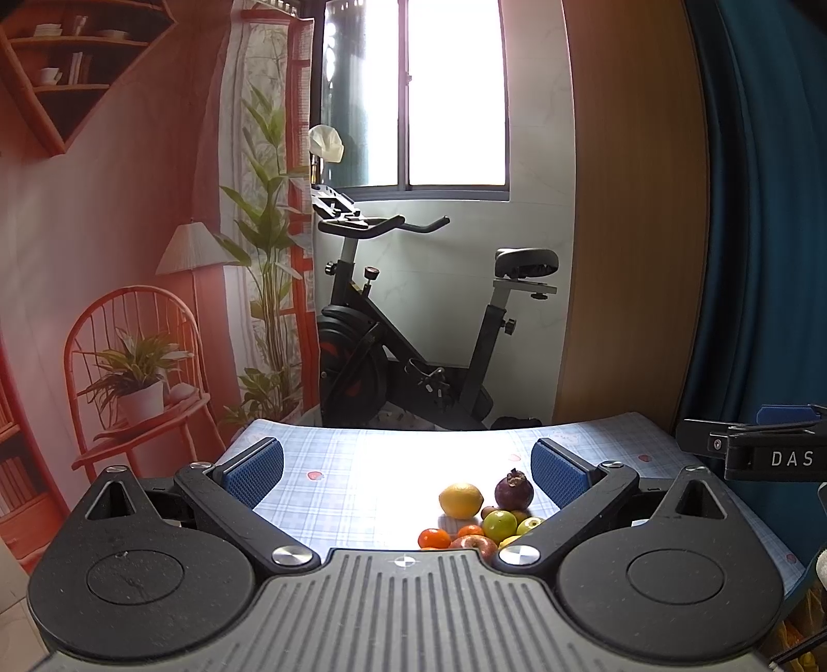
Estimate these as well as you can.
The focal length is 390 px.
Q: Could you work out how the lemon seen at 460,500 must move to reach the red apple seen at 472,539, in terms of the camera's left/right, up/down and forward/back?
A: Right by 0.3 centimeters; down by 1.8 centimeters; back by 8.5 centimeters.
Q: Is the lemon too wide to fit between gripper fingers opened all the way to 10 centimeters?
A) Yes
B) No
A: B
